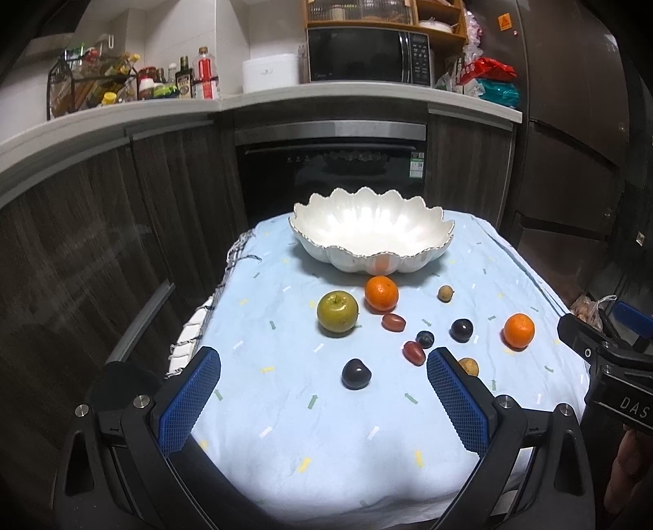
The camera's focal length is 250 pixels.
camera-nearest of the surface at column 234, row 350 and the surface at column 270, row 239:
surface at column 234, row 350
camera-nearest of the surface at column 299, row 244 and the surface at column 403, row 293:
surface at column 403, row 293
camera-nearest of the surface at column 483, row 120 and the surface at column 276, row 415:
surface at column 276, row 415
